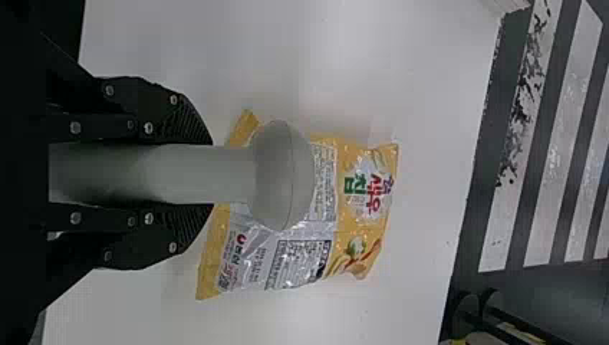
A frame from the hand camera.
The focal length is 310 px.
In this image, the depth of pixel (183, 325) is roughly 12.4 in.
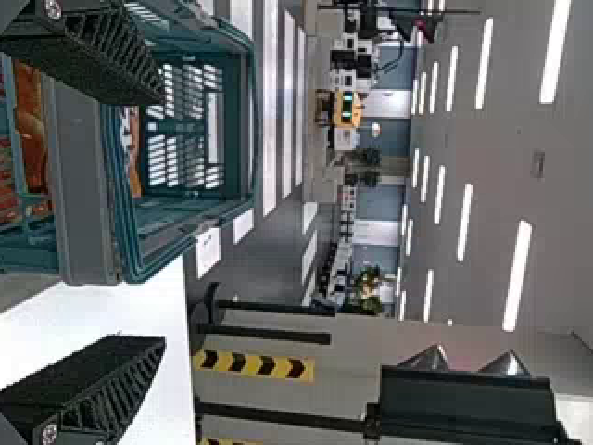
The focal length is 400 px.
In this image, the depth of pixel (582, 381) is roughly 93.7 in.
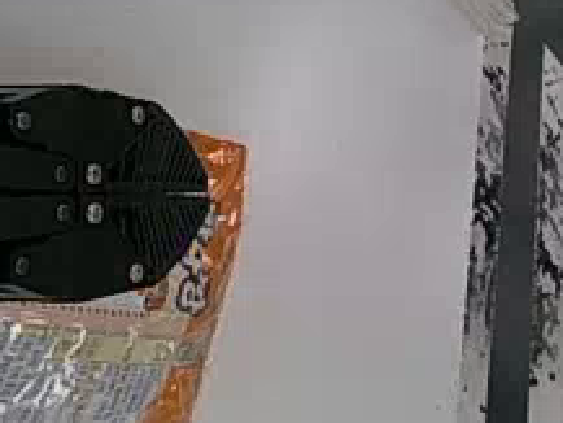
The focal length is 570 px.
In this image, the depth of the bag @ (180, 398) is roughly 11.0 in.
